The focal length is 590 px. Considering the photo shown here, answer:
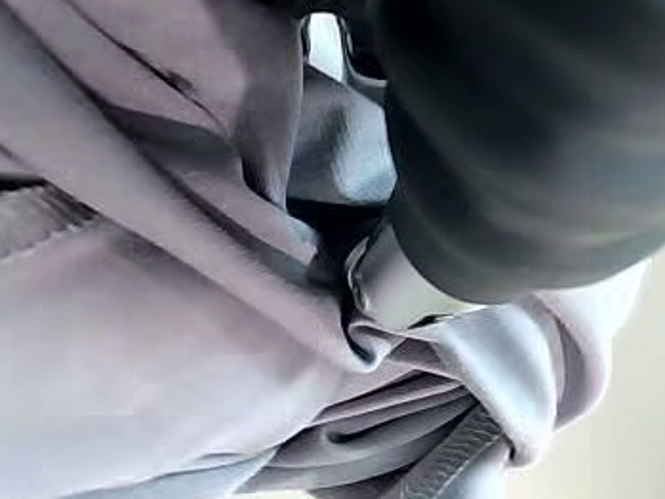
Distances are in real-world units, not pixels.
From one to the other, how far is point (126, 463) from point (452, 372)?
0.07m

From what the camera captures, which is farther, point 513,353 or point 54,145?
point 513,353

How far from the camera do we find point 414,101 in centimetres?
7.4

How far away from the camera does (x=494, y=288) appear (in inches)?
3.74

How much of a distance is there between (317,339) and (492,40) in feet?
0.22

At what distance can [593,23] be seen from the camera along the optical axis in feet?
0.18

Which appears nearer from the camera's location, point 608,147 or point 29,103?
point 608,147

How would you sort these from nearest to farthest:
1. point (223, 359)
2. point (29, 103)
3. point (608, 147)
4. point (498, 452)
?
point (608, 147), point (29, 103), point (223, 359), point (498, 452)

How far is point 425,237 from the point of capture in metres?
0.09

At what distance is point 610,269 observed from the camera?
8.9 cm

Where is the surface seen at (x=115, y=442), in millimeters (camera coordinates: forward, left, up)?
(116, 42, -38)

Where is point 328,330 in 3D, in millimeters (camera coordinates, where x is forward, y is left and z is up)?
(111, 1, -15)

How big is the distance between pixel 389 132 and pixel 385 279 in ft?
0.09

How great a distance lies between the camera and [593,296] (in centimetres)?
13.5

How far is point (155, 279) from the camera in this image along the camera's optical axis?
11.0cm

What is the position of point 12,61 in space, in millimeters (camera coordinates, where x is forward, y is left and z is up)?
(91, 46, 27)

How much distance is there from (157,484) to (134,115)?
9.3 centimetres

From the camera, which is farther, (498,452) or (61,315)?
(498,452)

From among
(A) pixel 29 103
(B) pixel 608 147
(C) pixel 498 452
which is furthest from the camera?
(C) pixel 498 452

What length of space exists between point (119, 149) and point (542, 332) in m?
0.10

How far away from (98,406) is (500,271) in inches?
3.06

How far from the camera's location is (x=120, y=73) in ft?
0.32

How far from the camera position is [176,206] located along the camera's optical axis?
9.8cm
